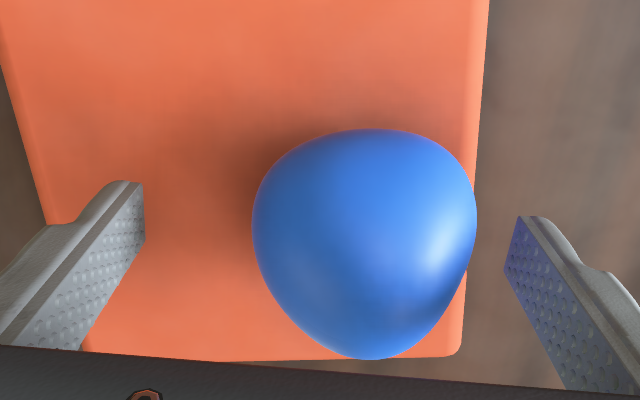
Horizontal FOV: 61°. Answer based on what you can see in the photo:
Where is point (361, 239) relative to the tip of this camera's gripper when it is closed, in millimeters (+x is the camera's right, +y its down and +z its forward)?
(7, 1, -36)

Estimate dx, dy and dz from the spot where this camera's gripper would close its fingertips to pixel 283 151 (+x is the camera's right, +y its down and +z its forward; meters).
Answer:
(-0.015, -0.025, 0.020)

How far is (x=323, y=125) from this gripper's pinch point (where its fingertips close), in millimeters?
37

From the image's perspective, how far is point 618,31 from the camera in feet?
0.617

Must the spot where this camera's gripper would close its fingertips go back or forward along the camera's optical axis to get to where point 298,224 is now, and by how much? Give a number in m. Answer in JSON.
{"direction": "back", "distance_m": 0.031}

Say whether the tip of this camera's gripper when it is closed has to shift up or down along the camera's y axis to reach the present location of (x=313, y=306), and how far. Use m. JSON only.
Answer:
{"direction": "down", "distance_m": 0.019}

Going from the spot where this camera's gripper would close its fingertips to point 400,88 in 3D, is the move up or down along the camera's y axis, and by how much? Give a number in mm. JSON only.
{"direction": "up", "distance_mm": 44}

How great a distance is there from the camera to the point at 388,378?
75 millimetres

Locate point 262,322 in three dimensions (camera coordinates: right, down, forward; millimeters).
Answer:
(-23, 49, 214)

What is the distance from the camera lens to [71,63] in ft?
0.565

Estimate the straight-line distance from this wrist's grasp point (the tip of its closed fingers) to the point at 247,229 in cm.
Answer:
4.4

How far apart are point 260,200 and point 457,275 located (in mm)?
55

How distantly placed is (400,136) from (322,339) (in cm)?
5.9

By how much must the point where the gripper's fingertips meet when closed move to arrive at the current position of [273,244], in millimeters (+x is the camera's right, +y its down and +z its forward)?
(-15, 3, -25)

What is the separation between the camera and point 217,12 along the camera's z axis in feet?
0.541

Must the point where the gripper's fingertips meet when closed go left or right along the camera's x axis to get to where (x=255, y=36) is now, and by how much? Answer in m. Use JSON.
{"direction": "left", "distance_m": 0.023}

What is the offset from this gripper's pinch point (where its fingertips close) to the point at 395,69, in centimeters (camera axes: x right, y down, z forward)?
(2.1, -5.0, 0.8)

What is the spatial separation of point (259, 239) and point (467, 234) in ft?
0.180

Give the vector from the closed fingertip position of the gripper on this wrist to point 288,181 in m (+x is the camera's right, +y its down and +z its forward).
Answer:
(-0.011, -0.013, -0.026)

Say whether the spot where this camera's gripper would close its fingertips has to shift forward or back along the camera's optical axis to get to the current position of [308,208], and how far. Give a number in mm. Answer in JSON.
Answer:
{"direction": "back", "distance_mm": 31}
